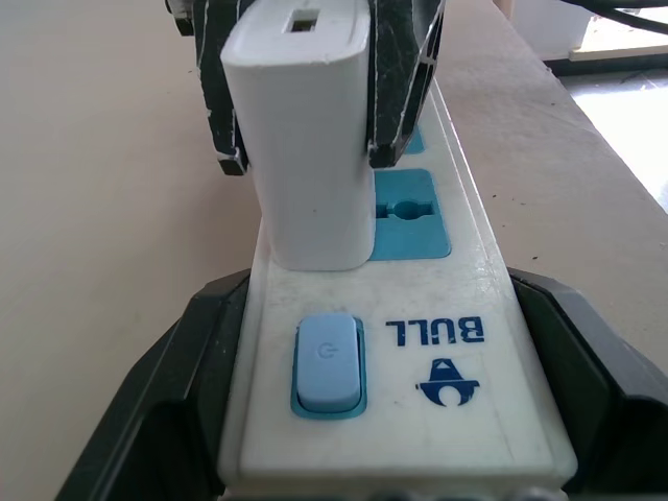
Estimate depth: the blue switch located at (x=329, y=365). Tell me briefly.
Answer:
7.4 cm or so.
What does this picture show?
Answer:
It shows a white and blue power strip on a flat surface, with gripper fingers around a white plug-in adapter on it.
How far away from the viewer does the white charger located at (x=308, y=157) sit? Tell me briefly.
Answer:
About 6.9 cm from the camera.
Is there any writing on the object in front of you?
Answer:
Yes, there is.
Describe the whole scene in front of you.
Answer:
A white power strip with blue sockets, a light blue power switch and an upside-down BULL logo lies on a plain beige surface. Dark, scuffed gripper fingers are on either side of a white adapter on the strip, and other black gripper parts flank the near end. In the upper right, past the edge of the surface, there is a bright area and some dark cable.
